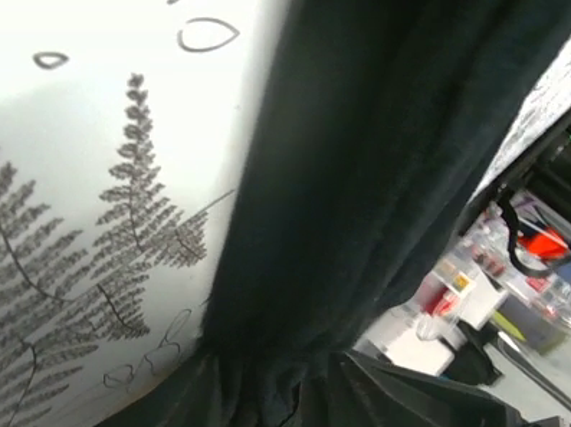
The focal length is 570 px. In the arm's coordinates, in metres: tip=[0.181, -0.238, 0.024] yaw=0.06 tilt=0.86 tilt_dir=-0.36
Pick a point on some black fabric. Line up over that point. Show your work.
Black fabric: at (413, 53)
Where the gripper would land: (271, 360)
Gap right in the image ≈ 0.031 m
Gap up in the image ≈ 0.083 m
Image right, in the arm's axes = (cos(yaw), sin(yaw)) = (cos(0.06), sin(0.06)) = (0.998, 0.060)
Image up, in the arm's axes = (-sin(yaw), cos(yaw)) = (-0.060, 0.998)
Move = gap right × image right + gap up × image up = 0.031 × (0.998, 0.060) + 0.083 × (-0.060, 0.998) = (0.026, 0.085) m
Target = tip + move = (0.181, -0.238) + (0.026, 0.085) = (0.207, -0.153) m
Length of the move = √(0.026² + 0.085²) = 0.089 m
Lined up to begin with (within 0.02 m)? 0.089 ≥ 0.02, so no
